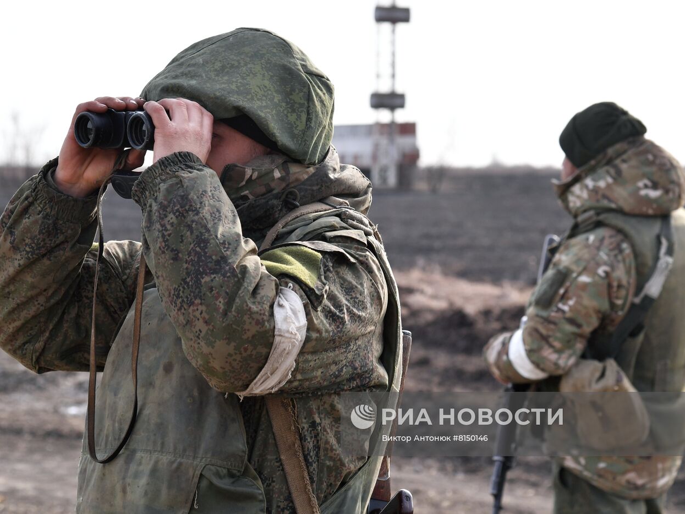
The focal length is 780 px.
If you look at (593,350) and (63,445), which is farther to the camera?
(63,445)

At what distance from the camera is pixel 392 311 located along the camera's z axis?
1.93 meters

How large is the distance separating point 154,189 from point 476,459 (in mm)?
5311

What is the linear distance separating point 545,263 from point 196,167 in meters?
2.93

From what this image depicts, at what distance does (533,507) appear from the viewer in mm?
5429

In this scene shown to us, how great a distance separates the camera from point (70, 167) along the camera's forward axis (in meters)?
1.90

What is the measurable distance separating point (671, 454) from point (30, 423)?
17.9ft

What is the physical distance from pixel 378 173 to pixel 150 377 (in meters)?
27.7

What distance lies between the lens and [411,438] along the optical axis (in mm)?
6974

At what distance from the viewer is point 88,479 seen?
6.12 ft

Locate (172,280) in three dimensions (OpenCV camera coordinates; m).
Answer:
(-0.34, 0.05, 1.54)

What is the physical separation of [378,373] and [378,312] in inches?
6.1

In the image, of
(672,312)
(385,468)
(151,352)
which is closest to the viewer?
(151,352)

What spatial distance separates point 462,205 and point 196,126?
79.3ft

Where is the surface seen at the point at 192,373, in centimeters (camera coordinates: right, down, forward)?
(-34, 26, 177)

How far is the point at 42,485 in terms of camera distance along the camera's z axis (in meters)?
5.66

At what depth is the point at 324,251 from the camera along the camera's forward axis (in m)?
1.69

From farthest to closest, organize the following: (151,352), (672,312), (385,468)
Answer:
(672,312) > (385,468) > (151,352)

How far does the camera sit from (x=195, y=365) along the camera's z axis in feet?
5.18

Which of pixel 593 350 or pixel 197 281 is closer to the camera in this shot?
pixel 197 281

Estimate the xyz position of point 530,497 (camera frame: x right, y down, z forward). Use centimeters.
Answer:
(135, 173, 563)

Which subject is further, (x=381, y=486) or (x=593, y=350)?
(x=593, y=350)

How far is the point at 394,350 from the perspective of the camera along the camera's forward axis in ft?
6.25
